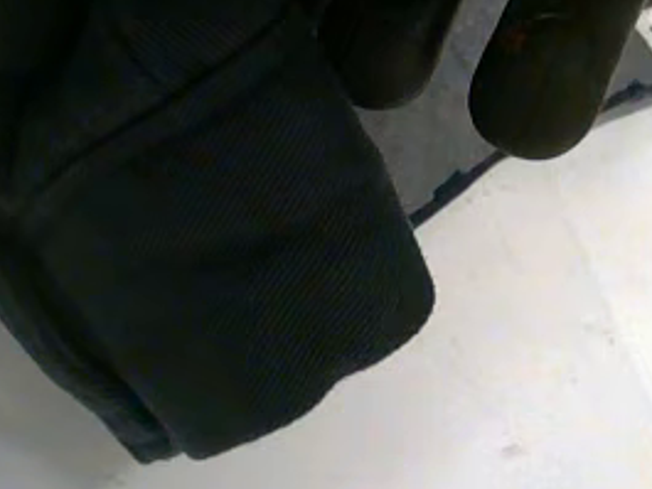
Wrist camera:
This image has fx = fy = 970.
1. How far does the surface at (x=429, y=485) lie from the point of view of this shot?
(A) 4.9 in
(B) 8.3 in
B
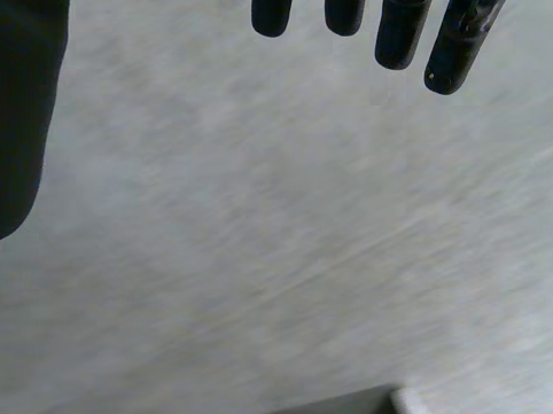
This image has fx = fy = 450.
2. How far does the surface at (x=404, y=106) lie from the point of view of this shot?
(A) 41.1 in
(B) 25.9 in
B
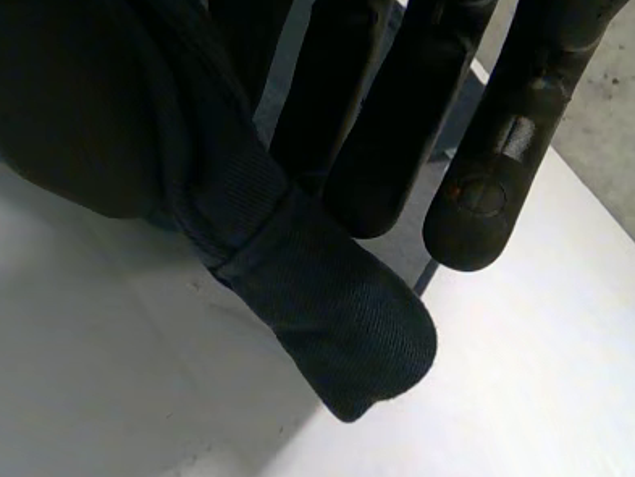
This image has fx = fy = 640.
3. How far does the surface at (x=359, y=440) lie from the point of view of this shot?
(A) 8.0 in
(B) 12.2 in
A
